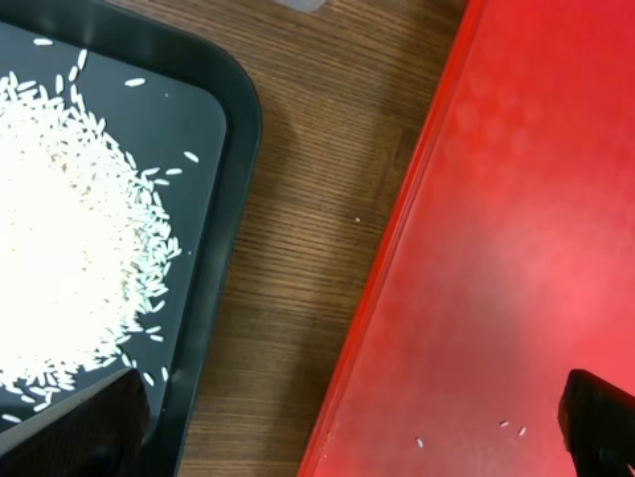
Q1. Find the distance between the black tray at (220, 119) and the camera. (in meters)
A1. About 0.18 meters from the camera.

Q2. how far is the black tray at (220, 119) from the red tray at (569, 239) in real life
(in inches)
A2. ~8 inches

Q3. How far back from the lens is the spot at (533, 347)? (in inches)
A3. 10 inches from the camera.

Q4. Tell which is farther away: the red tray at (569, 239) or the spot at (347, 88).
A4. I think the red tray at (569, 239).

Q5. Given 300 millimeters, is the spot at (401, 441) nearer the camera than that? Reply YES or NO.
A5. YES

